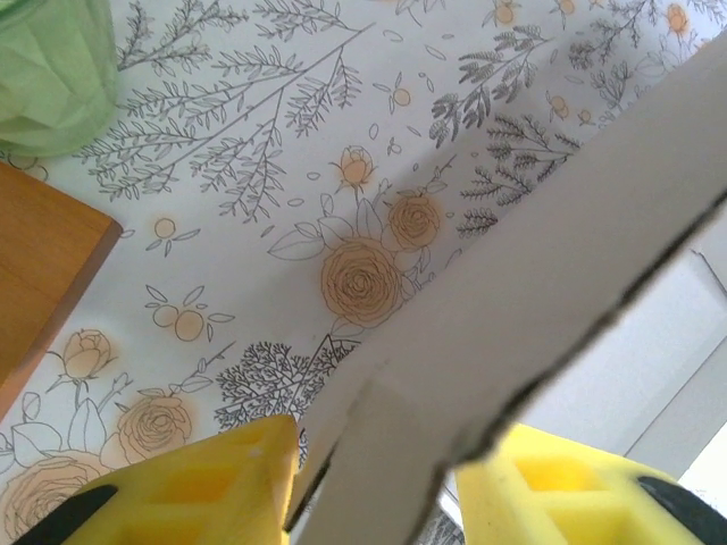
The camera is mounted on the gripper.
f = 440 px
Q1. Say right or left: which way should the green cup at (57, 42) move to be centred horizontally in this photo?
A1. right

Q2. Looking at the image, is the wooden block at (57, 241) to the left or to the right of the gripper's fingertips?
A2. left

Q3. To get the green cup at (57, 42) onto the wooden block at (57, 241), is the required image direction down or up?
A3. down

